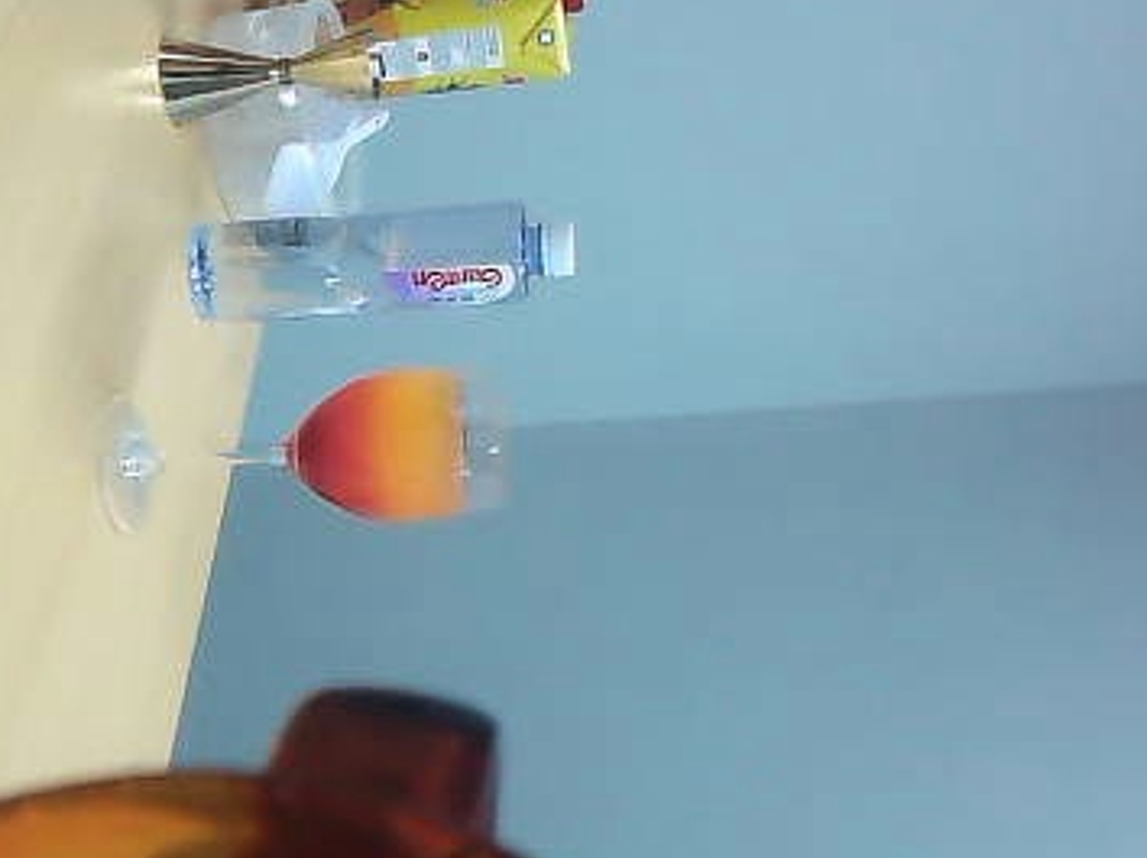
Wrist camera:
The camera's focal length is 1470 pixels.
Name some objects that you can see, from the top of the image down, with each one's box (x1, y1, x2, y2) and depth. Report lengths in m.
metal jigger: [159, 32, 379, 123], 0.883 m
clear plastic water bottle: [188, 204, 577, 321], 0.871 m
wine glass: [100, 366, 509, 531], 0.725 m

